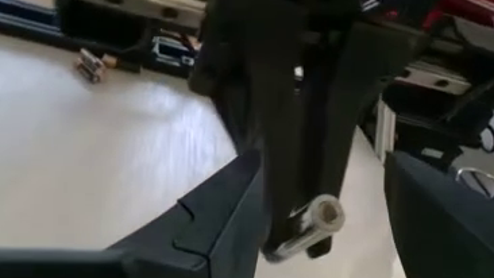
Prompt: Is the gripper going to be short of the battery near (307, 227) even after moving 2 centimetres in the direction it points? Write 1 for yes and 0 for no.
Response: 0

